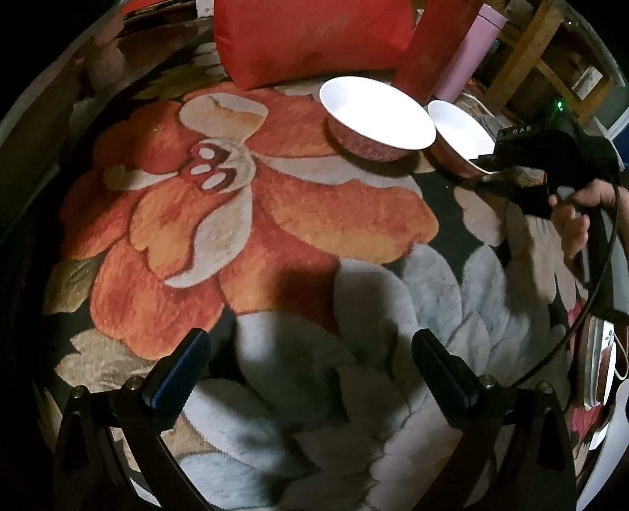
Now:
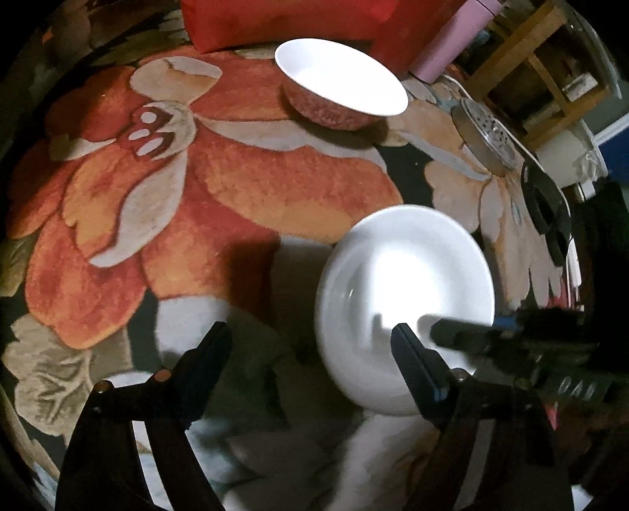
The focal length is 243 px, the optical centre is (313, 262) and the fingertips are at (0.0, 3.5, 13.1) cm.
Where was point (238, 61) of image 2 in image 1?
[279, 98]
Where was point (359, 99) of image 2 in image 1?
[398, 135]
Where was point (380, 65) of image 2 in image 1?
[409, 99]
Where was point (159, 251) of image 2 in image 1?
[234, 273]
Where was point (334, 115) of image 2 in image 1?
[381, 152]
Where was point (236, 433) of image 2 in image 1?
[300, 430]
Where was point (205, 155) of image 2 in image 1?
[267, 190]
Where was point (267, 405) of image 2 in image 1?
[330, 404]
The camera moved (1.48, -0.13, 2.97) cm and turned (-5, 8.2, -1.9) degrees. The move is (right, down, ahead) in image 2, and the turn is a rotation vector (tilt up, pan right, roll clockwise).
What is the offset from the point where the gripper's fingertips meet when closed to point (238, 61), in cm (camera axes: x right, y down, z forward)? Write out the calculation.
Same point in image 1: (279, 98)
Lens distortion: too large to triangulate
Estimated depth ≈ 18.3 cm
Right of the camera ≈ -8.1 cm
Down from the camera ≈ -21.4 cm
Offset = (right, down, depth) − fingertips = (-8.1, -21.4, 18.3) − (0.0, 3.5, 13.1) = (-8.1, -24.9, 5.2) cm
Would the fingertips close on that exact spot? no
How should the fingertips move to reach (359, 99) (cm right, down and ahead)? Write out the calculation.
Same point in image 1: (398, 135)
Lens distortion: too large to triangulate
Estimated depth ≈ 18.3 cm
Right of the camera ≈ 4.2 cm
Down from the camera ≈ -14.9 cm
Offset = (right, down, depth) − fingertips = (4.2, -14.9, 18.3) − (0.0, 3.5, 13.1) = (4.2, -18.4, 5.2) cm
Would the fingertips close on that exact spot? no
